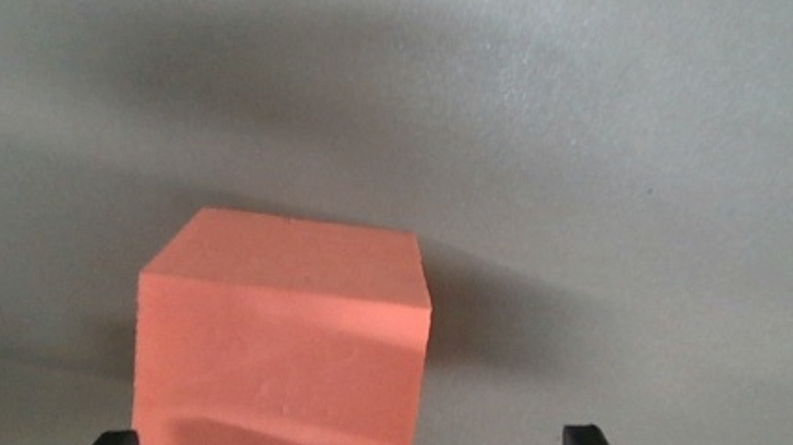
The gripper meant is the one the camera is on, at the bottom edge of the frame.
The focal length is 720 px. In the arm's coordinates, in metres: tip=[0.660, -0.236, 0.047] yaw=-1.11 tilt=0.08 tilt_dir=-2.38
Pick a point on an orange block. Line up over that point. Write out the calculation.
Orange block: pixel (280, 353)
Spot straight below the gripper: (354, 436)
Error right in the image ≈ -0.016 m
Error up in the image ≈ 0.025 m
Image right, in the arm's axes = (cos(yaw), sin(yaw)) = (cos(-1.11), sin(-1.11)) = (0.445, -0.896)
Image up, in the arm's axes = (-sin(yaw), cos(yaw)) = (0.896, 0.445)
Move = error right × image right + error up × image up = -0.016 × (0.445, -0.896) + 0.025 × (0.896, 0.445) = (0.015, 0.025) m
Goal = tip + move = (0.660, -0.236) + (0.015, 0.025) = (0.675, -0.211) m
Length of the move = √(0.015² + 0.025²) = 0.029 m
Lined up before moving (within 0.02 m)? 0.029 ≥ 0.02, so no
